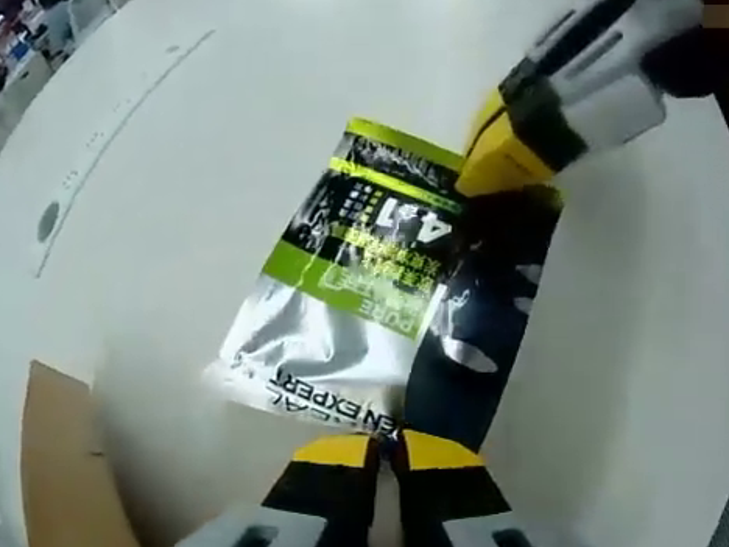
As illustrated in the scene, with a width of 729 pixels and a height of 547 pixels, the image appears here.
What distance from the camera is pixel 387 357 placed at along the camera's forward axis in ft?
0.43

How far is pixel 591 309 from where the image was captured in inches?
5.11

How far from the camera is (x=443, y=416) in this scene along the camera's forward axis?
122mm

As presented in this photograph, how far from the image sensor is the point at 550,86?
8.3cm

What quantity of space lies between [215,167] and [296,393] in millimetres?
138

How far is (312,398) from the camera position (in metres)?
0.13

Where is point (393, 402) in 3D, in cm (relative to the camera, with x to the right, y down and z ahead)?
(1.1, 5.2, 12.5)

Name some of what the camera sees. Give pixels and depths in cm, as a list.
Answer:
- soft pouch (374, 271): 14.2 cm
- white tabletop (187, 137): 19.0 cm

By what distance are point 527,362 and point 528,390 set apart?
0.01 meters

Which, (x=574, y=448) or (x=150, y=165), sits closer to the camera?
(x=574, y=448)

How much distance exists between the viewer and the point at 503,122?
0.11 metres

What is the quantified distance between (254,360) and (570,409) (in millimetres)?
143

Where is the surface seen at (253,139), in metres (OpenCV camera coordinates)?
(-0.069, -0.081, 0.180)

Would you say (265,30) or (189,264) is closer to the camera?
(189,264)

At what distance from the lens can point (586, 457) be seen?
108mm

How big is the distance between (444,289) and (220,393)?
0.11 metres

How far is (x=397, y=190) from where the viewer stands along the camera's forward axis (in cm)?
15.4
